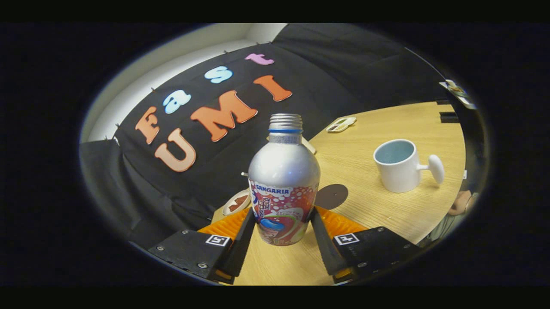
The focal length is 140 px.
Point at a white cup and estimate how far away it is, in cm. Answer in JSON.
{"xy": [390, 151], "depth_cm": 18.1}
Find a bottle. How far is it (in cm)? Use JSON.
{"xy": [283, 168], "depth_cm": 9.5}
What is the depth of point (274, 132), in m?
0.104
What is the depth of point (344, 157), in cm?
34.0
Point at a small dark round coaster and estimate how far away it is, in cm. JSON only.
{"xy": [331, 196], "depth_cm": 26.1}
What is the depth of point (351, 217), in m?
0.187
